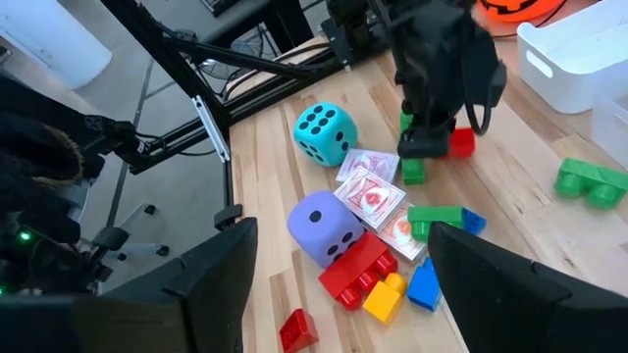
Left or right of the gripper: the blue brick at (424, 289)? Right.
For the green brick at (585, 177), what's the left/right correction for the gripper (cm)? Right: 30.2 cm.
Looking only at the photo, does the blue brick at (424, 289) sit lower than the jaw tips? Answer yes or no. Yes.
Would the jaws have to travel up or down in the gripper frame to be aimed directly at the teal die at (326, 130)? Down.
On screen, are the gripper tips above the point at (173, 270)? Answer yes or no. Yes.
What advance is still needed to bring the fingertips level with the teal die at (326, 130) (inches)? 15.9 in.
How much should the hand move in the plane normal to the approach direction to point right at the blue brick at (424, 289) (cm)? Right: 11.5 cm and down: 19.3 cm.
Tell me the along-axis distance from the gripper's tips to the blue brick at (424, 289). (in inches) 8.0 in.
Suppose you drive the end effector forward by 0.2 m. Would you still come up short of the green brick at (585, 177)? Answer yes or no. Yes.
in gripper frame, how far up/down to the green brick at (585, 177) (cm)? Down: 7.2 cm.
